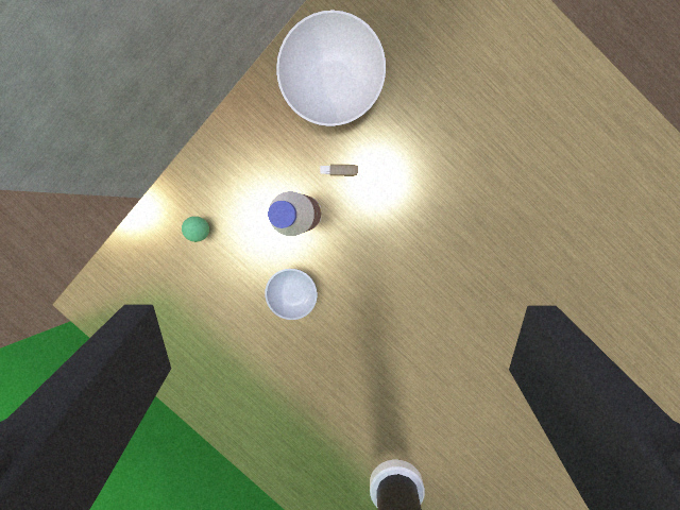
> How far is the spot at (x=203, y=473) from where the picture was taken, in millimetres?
Somewhere near 688 millimetres.
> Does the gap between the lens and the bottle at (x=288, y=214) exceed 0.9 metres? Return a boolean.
False
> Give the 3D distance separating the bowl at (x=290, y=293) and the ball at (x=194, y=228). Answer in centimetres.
17.4 centimetres
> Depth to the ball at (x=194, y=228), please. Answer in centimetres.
Its depth is about 52.8 centimetres.
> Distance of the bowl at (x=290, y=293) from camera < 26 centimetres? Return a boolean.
False
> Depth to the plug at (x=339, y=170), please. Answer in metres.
Approximately 0.534 metres.
